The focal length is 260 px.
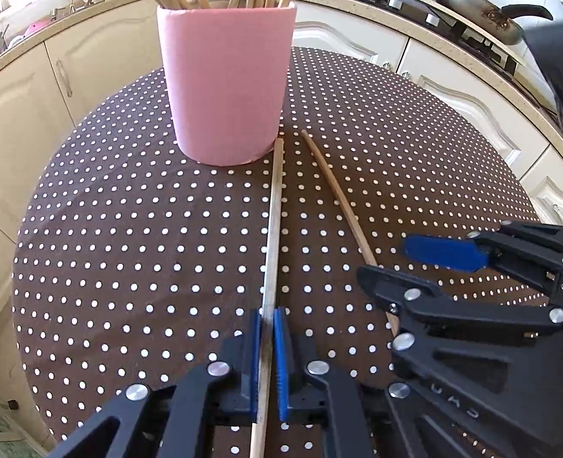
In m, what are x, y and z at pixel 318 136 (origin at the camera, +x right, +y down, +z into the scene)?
(0.030, -0.075, 0.201)

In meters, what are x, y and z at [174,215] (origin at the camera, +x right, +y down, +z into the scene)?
(-0.061, -0.009, 0.143)

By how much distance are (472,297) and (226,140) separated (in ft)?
0.65

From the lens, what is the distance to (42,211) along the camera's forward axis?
0.13 meters

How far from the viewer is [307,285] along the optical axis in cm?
13.4

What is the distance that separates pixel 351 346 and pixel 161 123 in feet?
0.70

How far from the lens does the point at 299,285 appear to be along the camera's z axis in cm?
13.4

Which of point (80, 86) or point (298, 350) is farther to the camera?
point (80, 86)

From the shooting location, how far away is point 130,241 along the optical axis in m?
0.13

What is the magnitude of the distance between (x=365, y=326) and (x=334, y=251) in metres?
0.04

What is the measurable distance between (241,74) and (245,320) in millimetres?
126

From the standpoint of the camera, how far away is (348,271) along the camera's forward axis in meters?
0.14

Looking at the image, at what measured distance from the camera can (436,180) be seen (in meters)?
0.20

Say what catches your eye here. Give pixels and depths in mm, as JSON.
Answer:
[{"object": "pale chopstick", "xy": [274, 220], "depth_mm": 148}]

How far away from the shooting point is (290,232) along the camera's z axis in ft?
0.49

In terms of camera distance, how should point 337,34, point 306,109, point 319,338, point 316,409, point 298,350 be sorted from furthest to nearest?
point 337,34 → point 306,109 → point 319,338 → point 298,350 → point 316,409

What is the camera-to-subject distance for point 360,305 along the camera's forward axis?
0.433 ft

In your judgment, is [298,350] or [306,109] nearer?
[298,350]
